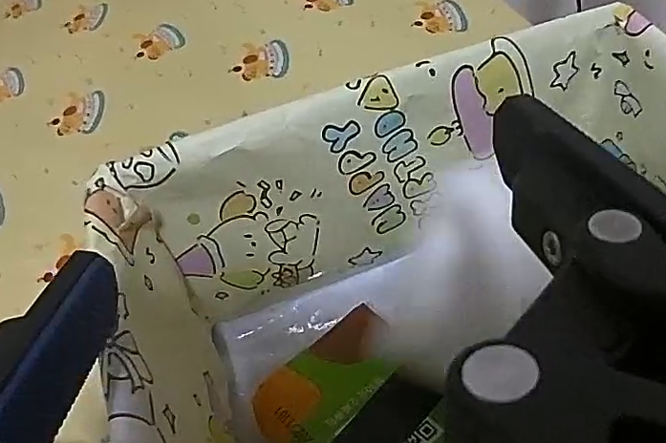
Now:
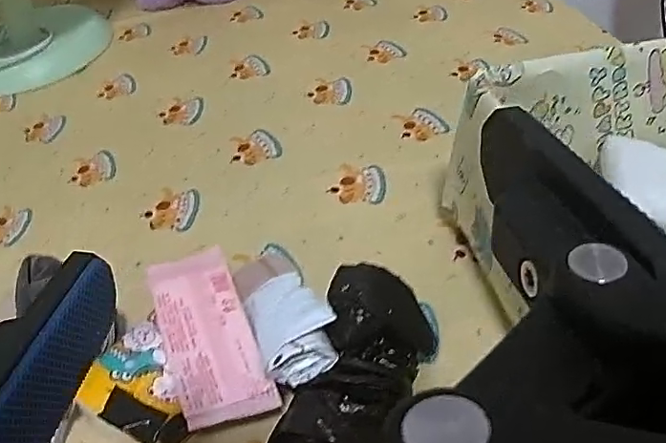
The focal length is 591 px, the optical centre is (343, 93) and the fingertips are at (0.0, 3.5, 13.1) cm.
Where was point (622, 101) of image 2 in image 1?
[408, 159]
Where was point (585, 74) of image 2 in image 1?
[313, 140]
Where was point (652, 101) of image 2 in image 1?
[470, 145]
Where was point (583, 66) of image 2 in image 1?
[309, 126]
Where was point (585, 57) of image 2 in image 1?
[313, 109]
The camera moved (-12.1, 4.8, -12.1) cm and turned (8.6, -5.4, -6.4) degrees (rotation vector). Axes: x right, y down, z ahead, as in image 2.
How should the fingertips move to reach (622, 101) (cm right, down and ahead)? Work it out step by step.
In image 1: (408, 159)
Lens distortion: too large to triangulate
Estimated depth ~ 30.6 cm
Right of the camera ~ 15.7 cm
Down from the camera ~ 0.5 cm
Offset = (right, down, depth) - fingertips = (15.7, 0.5, 30.6) - (0.0, 3.5, 13.1) = (15.7, -3.0, 17.5) cm
If I closed now, would that point be between the fingertips? no
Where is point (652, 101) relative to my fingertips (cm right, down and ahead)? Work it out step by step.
In image 1: (470, 145)
Lens distortion: large, but it mostly cancels out here
Corrected for the turn = (470, 145) rotated by (-8.6, 5.4, 6.4) degrees = (522, 257)
Shift in y = 257 - 101 = 156 px
Pixels from centre = 257 - 93 = 164 px
Depth = (focal length * move down - pixels from centre * move ahead) / shift = (591 * 4.8 - 164 * (-12.1)) / 156 = (2836.8 - (-1984.4)) / 156 = 4821.2 / 156 = 30.9 cm
Right of the camera ~ 17.9 cm
Down from the camera ~ 0.5 cm
Offset = (right, down, depth) - fingertips = (17.9, 0.5, 30.9) - (0.0, 3.5, 13.1) = (17.9, -3.0, 17.8) cm
If I closed now, would that point be between the fingertips? no
